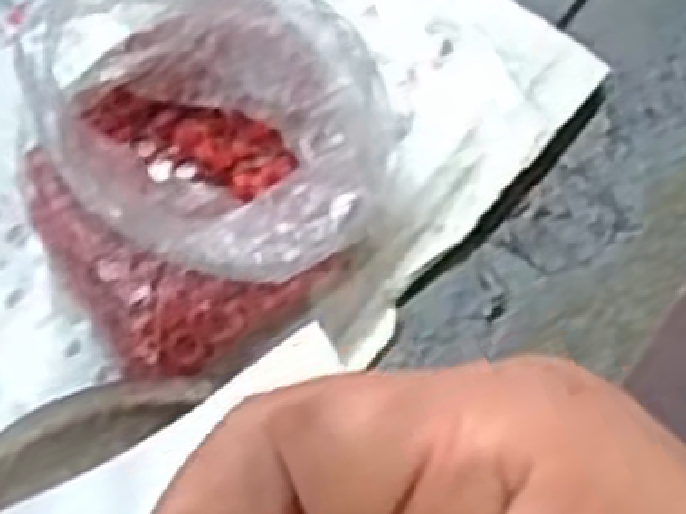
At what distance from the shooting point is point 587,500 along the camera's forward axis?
199 millimetres

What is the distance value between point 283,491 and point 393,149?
12.9cm

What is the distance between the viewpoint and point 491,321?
31.5 centimetres

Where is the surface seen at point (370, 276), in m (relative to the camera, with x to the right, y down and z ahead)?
(0.006, 0.004, 0.316)

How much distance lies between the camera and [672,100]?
0.334 meters

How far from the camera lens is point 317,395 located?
0.665 ft

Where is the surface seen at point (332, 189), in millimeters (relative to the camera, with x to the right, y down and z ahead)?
(-2, -14, 291)

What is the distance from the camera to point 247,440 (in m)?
0.202

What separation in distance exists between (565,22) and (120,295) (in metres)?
0.125

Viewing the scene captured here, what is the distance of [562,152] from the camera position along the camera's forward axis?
325 mm

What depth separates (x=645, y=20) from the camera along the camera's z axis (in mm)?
340

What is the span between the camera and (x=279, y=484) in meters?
0.202

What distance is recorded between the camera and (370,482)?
0.654ft

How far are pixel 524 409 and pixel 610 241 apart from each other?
0.414ft

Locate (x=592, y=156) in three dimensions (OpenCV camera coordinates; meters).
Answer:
(0.056, -0.023, 0.328)
